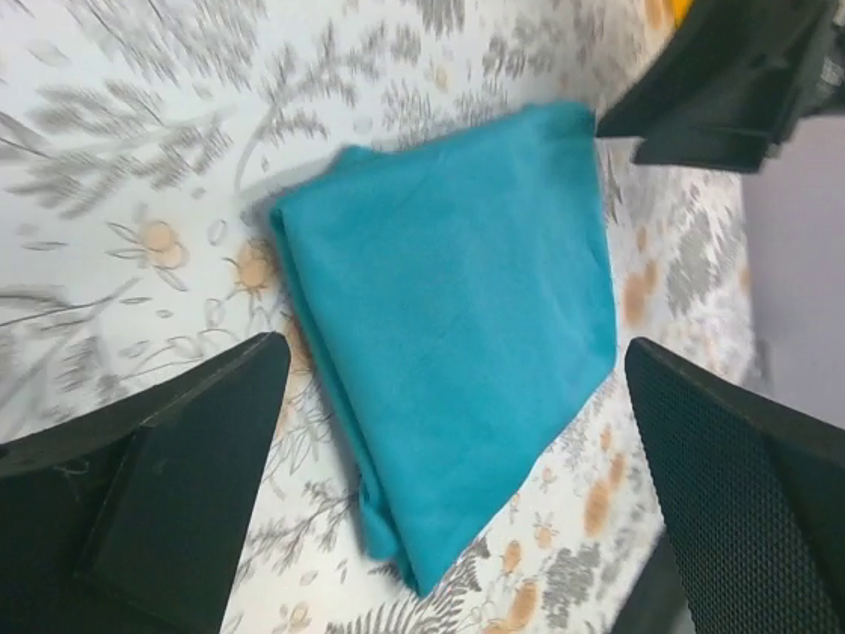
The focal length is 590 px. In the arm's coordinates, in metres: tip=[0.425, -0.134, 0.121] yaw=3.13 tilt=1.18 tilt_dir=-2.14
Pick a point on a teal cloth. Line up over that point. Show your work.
Teal cloth: pixel (447, 267)
Going straight down, the gripper lands at: (220, 329)
Gap right in the picture ≈ 0.103 m
Gap up in the picture ≈ 0.026 m
Picture right, in the arm's axes = (cos(yaw), sin(yaw)) = (cos(3.13), sin(3.13)) = (-1.000, 0.012)
Picture up, in the arm's axes = (-sin(yaw), cos(yaw)) = (-0.012, -1.000)
Move = gap right × picture right + gap up × picture up = 0.103 × (-1.000, 0.012) + 0.026 × (-0.012, -1.000) = (-0.103, -0.025) m
New position = tip + move = (0.425, -0.134) + (-0.103, -0.025) = (0.322, -0.159) m
Distance to move = √((-0.103)² + (-0.025)²) = 0.106 m
Lined up before moving (within 0.02 m)? 0.106 ≥ 0.02, so no
